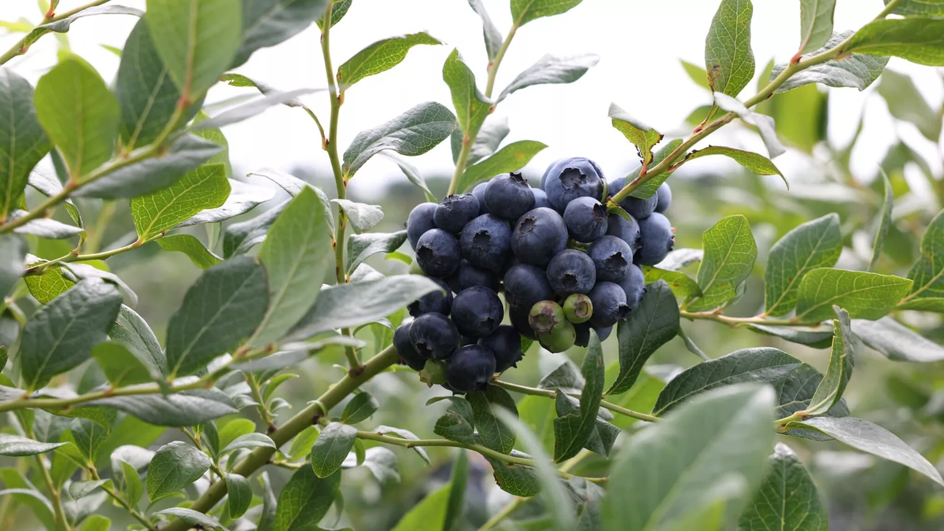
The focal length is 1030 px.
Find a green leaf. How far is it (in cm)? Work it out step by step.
Location: (746, 370)
Edges: (665, 385), (822, 377)
Apparent span = √((822 − 665)² + (385 − 377)²) = 157 px
Actual span ≈ 4.1 cm
Distance = focal length × actual span ÷ apparent span = 1030 × 4.1 ÷ 157 = 26.9 cm
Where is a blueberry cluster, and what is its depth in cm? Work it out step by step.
Location: (529, 269)
Edges: (393, 339), (671, 193)
Apparent span = √((671 − 393)² + (339 − 193)²) = 314 px
Actual span ≈ 7.9 cm
Distance = focal length × actual span ÷ apparent span = 1030 × 7.9 ÷ 314 = 25.9 cm
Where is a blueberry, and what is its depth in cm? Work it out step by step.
Location: (572, 182)
Edges: (541, 187), (602, 174)
Apparent span = √((602 − 541)² + (187 − 174)²) = 62 px
Actual span ≈ 1.6 cm
Distance = focal length × actual span ÷ apparent span = 1030 × 1.6 ÷ 62 = 26.6 cm
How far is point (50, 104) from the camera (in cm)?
19.9
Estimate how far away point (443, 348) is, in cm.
25.2
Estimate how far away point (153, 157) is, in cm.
20.2
